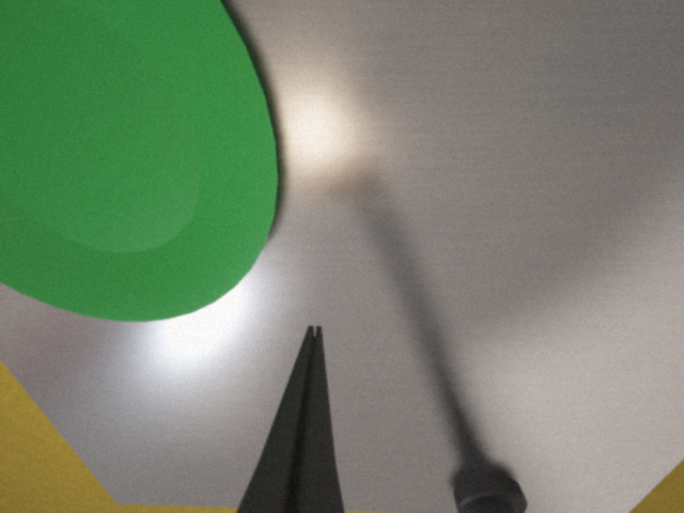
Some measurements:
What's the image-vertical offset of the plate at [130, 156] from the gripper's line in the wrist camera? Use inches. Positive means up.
2.1

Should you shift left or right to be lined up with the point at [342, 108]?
right

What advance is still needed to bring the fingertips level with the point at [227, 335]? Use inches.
4.2

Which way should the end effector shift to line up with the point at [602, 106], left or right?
right

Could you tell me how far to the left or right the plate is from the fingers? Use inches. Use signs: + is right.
-5.1

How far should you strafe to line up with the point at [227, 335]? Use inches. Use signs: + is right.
-3.8

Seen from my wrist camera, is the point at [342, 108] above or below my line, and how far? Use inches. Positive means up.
3.2

